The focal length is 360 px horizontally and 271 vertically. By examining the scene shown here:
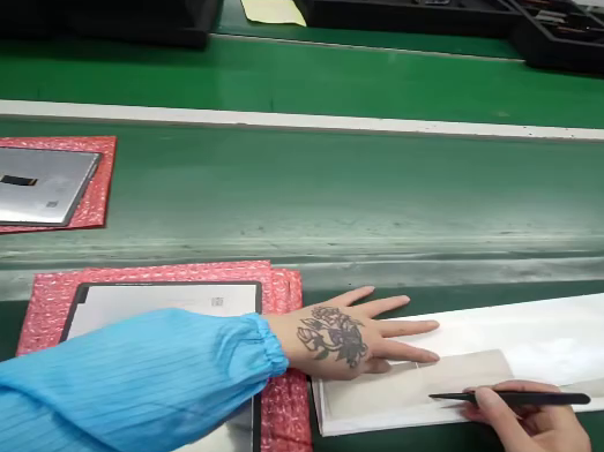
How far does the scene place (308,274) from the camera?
37.3cm

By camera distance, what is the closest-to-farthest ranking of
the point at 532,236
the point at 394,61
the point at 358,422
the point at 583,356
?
the point at 358,422 → the point at 583,356 → the point at 532,236 → the point at 394,61

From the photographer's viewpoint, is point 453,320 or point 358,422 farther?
point 453,320

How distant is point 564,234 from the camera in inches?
18.39

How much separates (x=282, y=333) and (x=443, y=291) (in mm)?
208

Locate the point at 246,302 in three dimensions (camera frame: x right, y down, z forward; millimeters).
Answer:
(-48, 88, 307)

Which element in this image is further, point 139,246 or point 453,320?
point 139,246

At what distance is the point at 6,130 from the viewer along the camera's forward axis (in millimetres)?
487

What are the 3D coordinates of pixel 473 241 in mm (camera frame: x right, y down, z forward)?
(213, 26, 437)

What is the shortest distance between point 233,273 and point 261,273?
1.01 inches

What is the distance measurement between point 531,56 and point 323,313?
887 millimetres

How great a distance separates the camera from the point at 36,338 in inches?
10.93

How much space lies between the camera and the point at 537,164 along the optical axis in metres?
0.546

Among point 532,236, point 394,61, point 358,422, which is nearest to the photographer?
point 358,422

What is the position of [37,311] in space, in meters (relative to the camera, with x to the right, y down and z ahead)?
(-0.212, 0.093, 0.293)

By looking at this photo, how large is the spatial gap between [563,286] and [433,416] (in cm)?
24.7

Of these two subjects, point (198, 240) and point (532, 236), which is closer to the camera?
point (198, 240)

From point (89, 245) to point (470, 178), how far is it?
1.619 feet

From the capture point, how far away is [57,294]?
0.301 metres

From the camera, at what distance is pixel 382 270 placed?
1.264 ft

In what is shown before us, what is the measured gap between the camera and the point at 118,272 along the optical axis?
31.7 centimetres

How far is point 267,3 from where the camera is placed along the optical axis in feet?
2.801

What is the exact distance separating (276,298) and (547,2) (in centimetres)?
121.2
